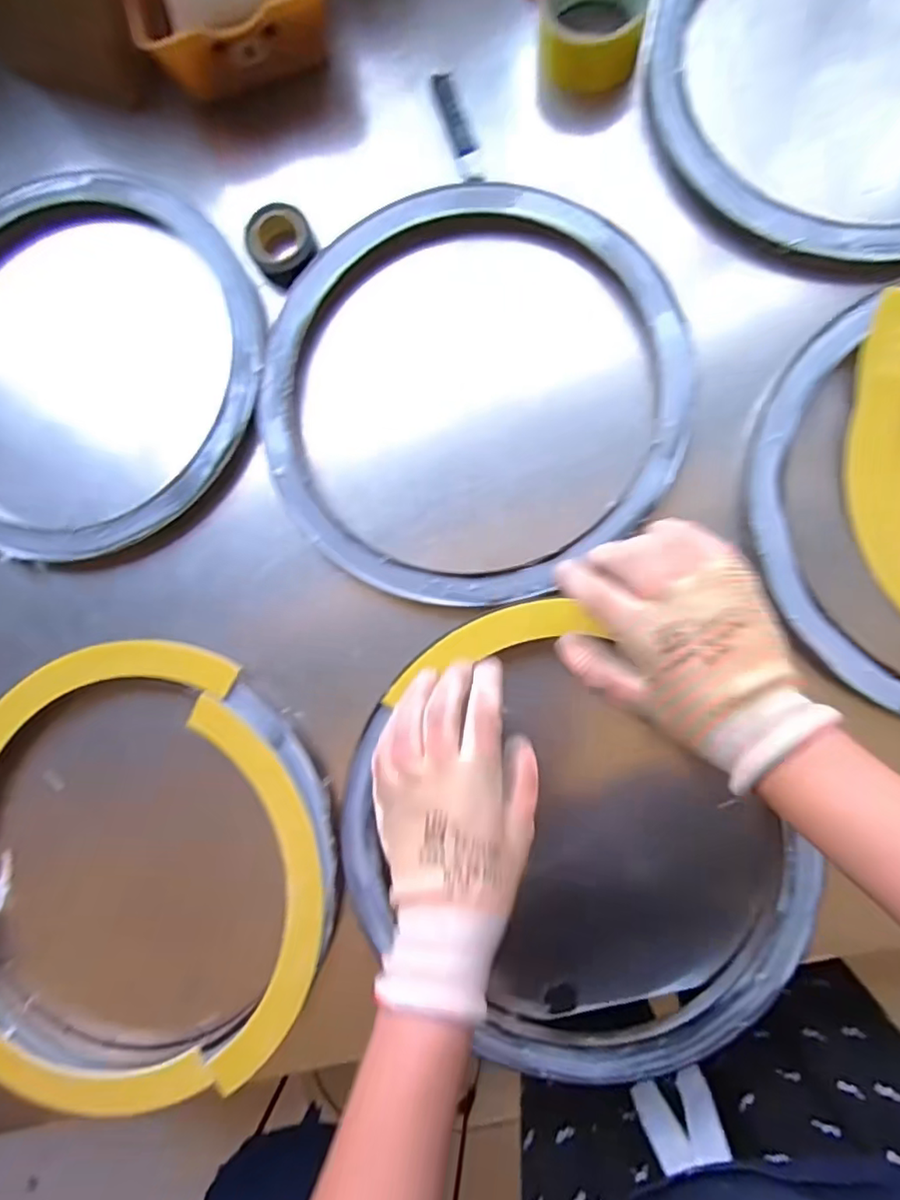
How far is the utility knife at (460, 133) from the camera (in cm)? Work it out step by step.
Edges: (440, 73), (476, 182)
Physical size parallel to the image plane: about 9.7 cm
Size in pixels = sqrt((476 - 440)^2 + (182 - 73)^2) = 115 px
Focal length: about 590 px
Depth = focal length * physical size / size in pixels = 590 * 9.7 / 115 = 49.8 cm
